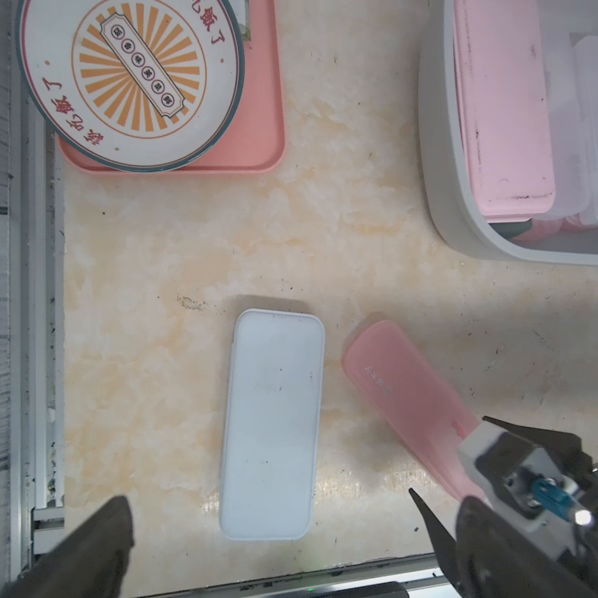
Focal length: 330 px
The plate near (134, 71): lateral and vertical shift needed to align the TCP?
145 mm to the left, 139 mm up
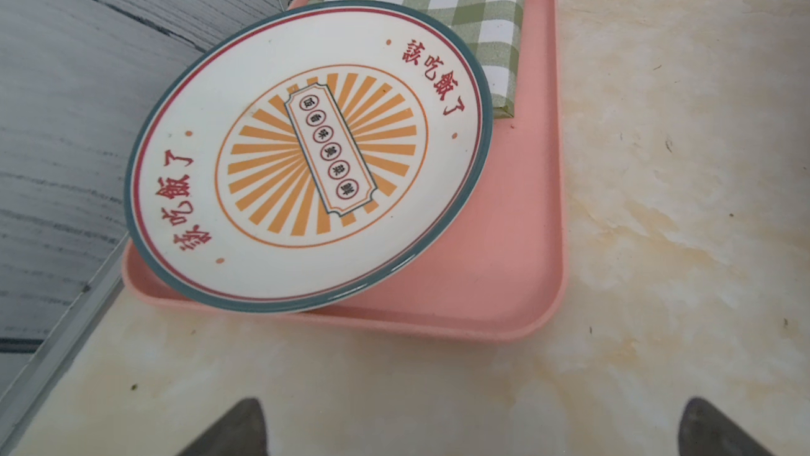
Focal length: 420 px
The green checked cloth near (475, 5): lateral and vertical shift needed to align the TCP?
15 mm to the right, 49 mm up
